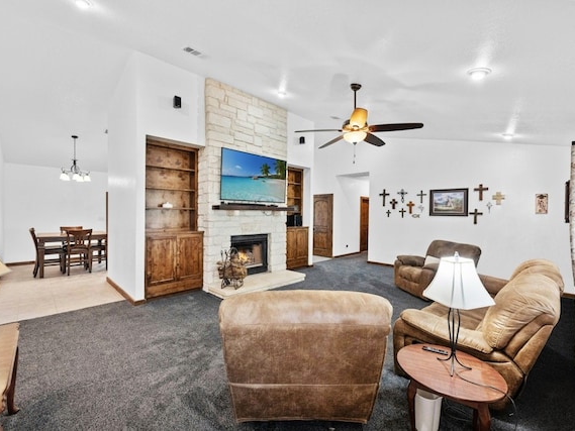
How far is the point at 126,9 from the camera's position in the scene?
9.44 feet

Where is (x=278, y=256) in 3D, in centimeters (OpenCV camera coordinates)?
(-19, 84, 589)

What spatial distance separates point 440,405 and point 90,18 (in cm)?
459

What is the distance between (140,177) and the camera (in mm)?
4079

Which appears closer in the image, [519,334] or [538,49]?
[519,334]

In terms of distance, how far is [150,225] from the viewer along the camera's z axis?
4738 mm

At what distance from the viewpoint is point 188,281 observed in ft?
15.4

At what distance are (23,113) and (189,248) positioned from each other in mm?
4137

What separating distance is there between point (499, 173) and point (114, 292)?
7.37 m

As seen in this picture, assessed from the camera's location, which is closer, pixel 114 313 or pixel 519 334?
pixel 519 334

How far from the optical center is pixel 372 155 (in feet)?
25.6

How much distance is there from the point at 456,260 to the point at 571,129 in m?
3.88

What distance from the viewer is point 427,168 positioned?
22.2ft

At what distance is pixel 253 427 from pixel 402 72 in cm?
345

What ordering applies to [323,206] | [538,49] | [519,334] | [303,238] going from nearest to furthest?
[519,334] < [538,49] < [303,238] < [323,206]

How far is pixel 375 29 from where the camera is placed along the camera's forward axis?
245 cm

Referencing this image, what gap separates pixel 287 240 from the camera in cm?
650

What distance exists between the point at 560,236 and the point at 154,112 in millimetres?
7082

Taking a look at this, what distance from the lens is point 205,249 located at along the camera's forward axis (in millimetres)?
4836

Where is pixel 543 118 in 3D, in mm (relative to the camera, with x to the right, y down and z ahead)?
(3178, -1205, 3621)

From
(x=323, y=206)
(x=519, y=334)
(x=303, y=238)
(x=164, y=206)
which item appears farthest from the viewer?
(x=323, y=206)

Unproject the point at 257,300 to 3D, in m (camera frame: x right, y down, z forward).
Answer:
(-0.16, 0.46, 1.55)

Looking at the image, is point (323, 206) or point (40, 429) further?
point (323, 206)
